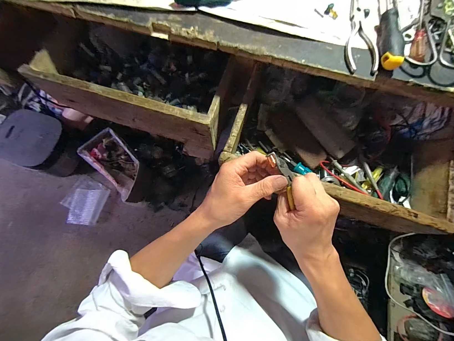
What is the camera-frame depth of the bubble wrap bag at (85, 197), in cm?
107.8
